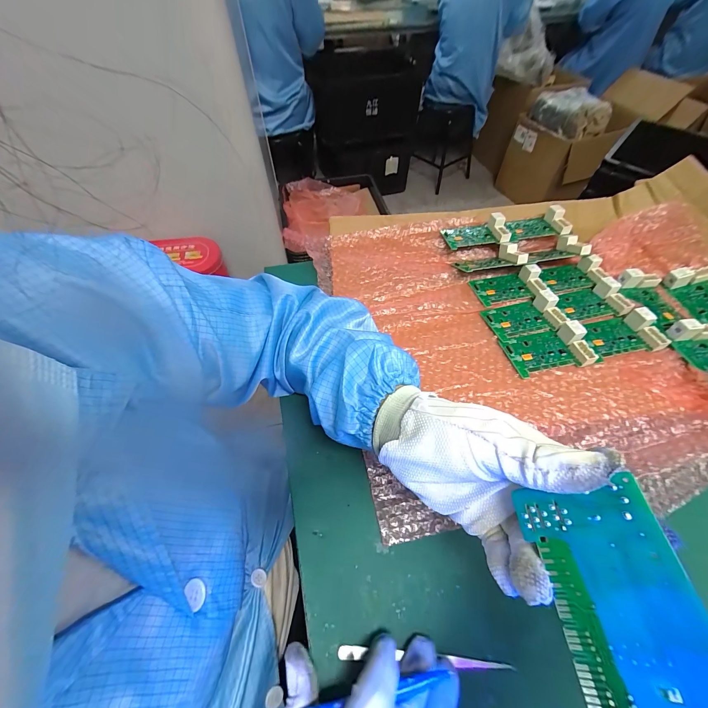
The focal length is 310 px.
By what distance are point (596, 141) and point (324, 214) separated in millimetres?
1455

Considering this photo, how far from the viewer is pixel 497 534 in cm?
20.3

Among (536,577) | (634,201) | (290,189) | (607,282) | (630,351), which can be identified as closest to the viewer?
(536,577)

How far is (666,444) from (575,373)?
105 mm

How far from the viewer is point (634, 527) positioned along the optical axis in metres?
0.144

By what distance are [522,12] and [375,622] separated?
238.3 centimetres

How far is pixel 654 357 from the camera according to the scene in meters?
0.373

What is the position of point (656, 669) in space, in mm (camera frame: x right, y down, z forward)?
(121, 127, 123)

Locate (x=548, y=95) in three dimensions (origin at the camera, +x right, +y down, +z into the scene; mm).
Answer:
(1084, -1443, 1711)

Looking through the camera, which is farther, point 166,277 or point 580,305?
point 580,305

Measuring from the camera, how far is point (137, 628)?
196 mm

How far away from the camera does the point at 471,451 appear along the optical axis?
18.2cm

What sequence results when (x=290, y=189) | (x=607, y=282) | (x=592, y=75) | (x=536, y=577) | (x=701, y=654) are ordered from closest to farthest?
(x=701, y=654) → (x=536, y=577) → (x=607, y=282) → (x=290, y=189) → (x=592, y=75)

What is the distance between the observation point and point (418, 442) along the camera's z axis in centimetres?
19.9

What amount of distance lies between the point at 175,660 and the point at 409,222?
56.6cm

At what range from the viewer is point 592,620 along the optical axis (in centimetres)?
14.0

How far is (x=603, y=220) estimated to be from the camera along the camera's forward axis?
54.5cm

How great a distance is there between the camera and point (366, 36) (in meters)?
2.000

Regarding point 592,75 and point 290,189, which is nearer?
point 290,189

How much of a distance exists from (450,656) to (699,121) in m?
2.678

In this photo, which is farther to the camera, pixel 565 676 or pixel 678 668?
pixel 565 676

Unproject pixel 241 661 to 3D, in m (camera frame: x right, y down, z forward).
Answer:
(-0.117, 0.322, 0.320)

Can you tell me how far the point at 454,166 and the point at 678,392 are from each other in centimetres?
230.9
